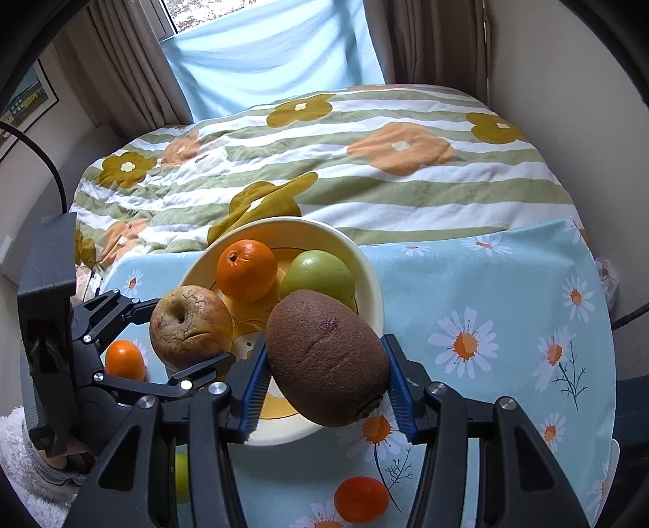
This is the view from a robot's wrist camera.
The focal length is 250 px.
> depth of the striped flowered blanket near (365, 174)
Close to 53.1 cm.
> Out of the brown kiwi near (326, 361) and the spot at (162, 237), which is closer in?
It's the brown kiwi near (326, 361).
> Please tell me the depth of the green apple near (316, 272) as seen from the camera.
Close to 17.4 cm.
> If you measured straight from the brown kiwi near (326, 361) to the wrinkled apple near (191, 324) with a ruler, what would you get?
Around 11.7 cm.
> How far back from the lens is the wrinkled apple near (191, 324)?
About 15.7 cm from the camera.
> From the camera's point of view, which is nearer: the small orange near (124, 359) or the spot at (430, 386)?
The spot at (430, 386), I think.
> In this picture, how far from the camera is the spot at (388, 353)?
Close to 10.0 cm.
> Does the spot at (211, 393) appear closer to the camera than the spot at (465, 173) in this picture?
Yes.
